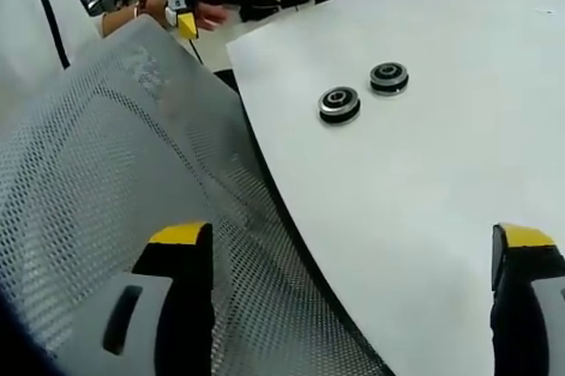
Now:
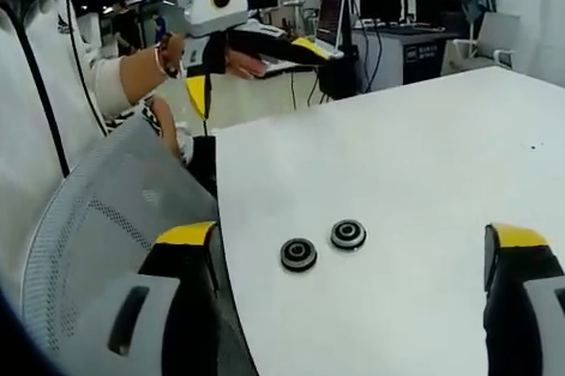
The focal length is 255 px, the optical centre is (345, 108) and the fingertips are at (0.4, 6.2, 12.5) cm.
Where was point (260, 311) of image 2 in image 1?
[303, 175]
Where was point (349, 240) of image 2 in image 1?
[391, 78]
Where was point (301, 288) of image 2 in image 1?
[344, 140]
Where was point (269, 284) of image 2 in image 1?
[308, 141]
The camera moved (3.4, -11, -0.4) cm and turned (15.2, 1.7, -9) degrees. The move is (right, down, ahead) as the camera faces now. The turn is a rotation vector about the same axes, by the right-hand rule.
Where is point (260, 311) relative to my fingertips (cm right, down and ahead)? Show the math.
In image 1: (303, 175)
Lens distortion: too large to triangulate
Depth ~ 19.5 cm
Right of the camera ~ -9.0 cm
Down from the camera ~ 21.8 cm
Offset = (right, down, depth) - fingertips = (-9.0, 21.8, 19.5) - (0.4, 6.2, 12.5) = (-9.4, 15.6, 7.0) cm
If I closed now, would that point be between the fingertips? no
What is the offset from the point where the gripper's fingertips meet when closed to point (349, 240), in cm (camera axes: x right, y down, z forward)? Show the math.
In image 1: (391, 78)
Lens distortion: too large to triangulate
Depth ~ 27.4 cm
Right of the camera ~ 0.6 cm
Down from the camera ~ 15.7 cm
Offset = (right, down, depth) - fingertips = (0.6, 15.7, 27.4) - (0.4, 6.2, 12.5) = (0.2, 9.5, 14.9) cm
If I closed now, would that point be between the fingertips? no
